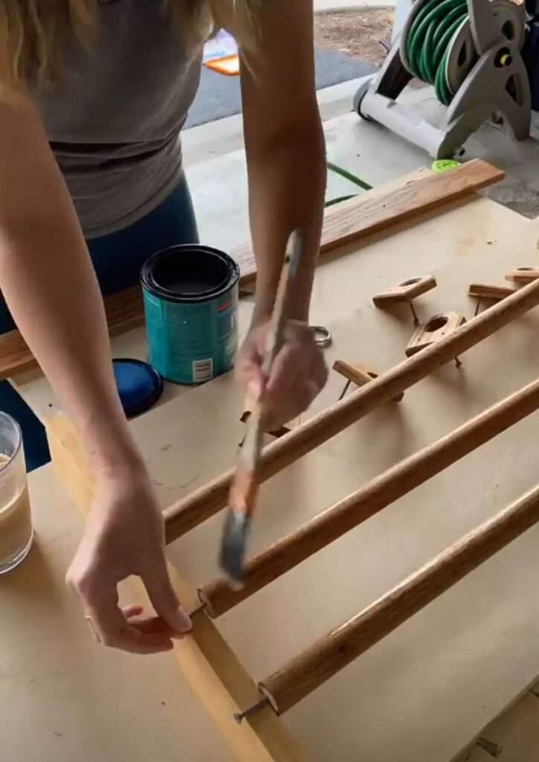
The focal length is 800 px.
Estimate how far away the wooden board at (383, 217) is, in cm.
104.3
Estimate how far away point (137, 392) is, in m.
0.772
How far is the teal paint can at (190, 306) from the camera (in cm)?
75.4
